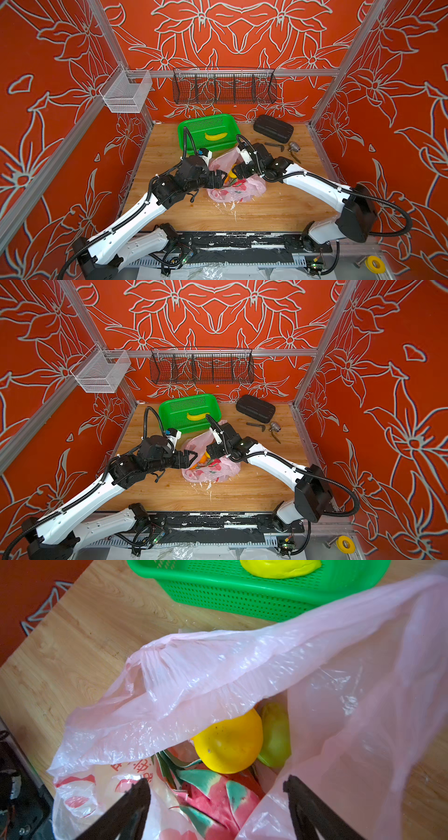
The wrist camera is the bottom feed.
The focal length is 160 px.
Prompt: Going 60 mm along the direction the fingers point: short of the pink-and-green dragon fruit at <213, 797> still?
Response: no

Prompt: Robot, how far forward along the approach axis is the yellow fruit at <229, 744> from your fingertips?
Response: Approximately 5.1 cm.

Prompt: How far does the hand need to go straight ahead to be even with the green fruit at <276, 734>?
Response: Something like 8.0 cm.

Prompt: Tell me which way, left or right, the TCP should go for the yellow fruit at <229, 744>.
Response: Right, no doubt.

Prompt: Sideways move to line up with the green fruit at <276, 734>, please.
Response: Roughly 6.8 cm to the right.

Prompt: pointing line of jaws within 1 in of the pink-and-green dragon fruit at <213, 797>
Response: no

